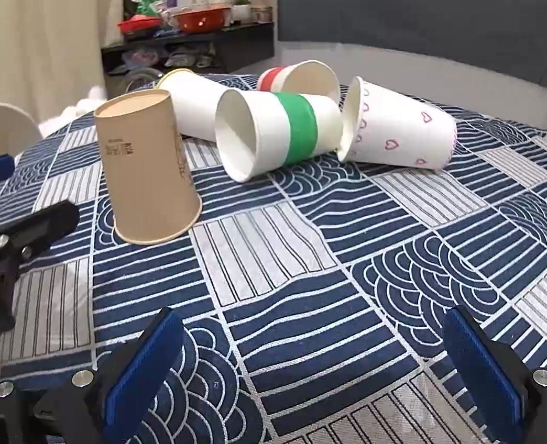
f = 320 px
The vector from the round table @ column 520, row 265 to the surface at column 186, row 233 has a length of 22.4cm.
The vector from the surface at column 289, row 150 to the surface at column 512, row 162 has a length of 25.2cm.
The vector from the surface at column 286, row 415 to the surface at column 250, row 425 has a length of 1.5cm.
The vector from the surface at column 96, row 355 to the surface at column 252, row 411 has a length of 8.4cm.
Out of the round table @ column 520, row 265 and the surface at column 252, row 411, the one further from the camera is the round table @ column 520, row 265.
